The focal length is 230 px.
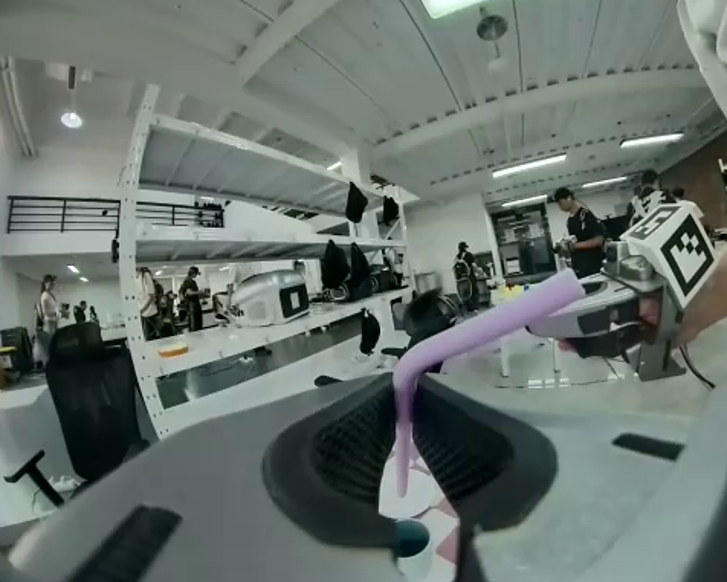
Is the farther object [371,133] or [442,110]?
[371,133]

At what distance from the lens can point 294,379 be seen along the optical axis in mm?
1345

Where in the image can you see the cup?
(410, 538)

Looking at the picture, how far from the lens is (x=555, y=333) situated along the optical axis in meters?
0.167

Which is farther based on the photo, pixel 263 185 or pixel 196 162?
pixel 263 185

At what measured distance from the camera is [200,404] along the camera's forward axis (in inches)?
42.16

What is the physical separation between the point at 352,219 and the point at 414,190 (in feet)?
9.578

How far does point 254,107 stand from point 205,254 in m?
1.222

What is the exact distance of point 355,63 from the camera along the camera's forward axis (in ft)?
4.342

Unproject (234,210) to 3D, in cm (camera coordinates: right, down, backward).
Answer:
(-354.4, -209.5, -569.6)

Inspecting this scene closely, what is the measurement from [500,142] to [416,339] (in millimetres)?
3537

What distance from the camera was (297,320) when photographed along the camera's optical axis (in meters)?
1.139

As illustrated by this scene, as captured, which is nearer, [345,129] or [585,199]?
[345,129]

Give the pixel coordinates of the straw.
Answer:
(483, 330)

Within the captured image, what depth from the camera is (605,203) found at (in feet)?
11.890

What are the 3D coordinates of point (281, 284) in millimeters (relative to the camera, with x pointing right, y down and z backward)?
(-395, -25, -1102)

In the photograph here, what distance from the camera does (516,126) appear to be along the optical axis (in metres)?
2.200

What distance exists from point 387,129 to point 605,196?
19.412ft

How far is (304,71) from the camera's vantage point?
1.350 m
